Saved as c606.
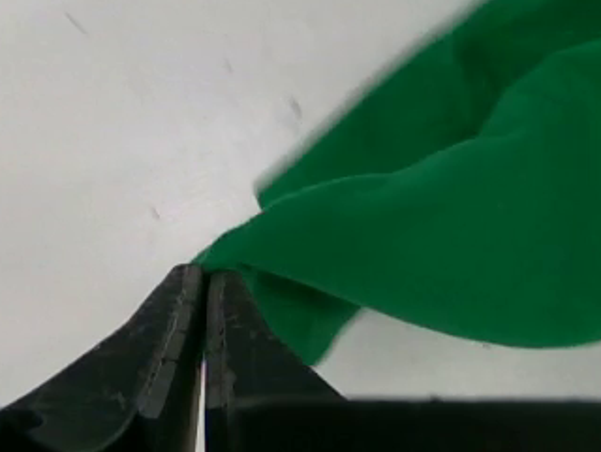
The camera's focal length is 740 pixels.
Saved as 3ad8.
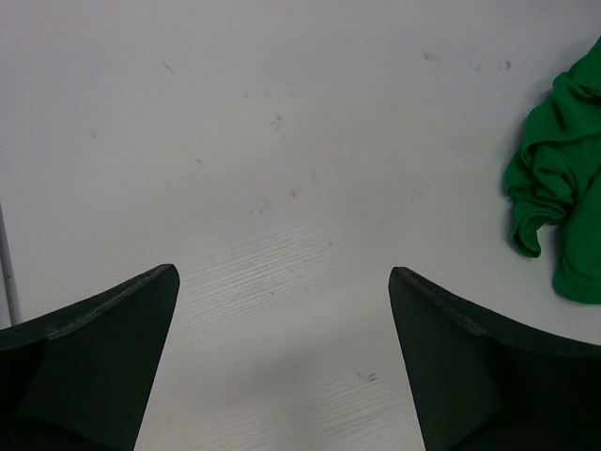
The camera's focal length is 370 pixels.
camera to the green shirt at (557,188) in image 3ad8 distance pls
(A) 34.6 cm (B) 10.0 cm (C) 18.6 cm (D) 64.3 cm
(A) 34.6 cm
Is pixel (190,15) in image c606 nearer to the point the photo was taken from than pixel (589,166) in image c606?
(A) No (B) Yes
(A) No
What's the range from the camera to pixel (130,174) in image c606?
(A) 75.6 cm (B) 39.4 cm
(B) 39.4 cm
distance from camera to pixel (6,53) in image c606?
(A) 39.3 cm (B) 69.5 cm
(A) 39.3 cm
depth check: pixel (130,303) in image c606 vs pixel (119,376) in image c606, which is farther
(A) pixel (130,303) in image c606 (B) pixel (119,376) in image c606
(A) pixel (130,303) in image c606
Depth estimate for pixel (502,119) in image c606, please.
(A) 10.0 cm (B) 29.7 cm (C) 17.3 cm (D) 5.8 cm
(B) 29.7 cm
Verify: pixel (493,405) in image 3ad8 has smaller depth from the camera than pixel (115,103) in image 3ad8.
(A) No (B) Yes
(B) Yes
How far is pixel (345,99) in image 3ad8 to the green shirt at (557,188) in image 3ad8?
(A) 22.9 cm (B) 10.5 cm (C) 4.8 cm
(A) 22.9 cm
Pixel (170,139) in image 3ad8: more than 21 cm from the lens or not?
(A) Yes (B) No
(A) Yes
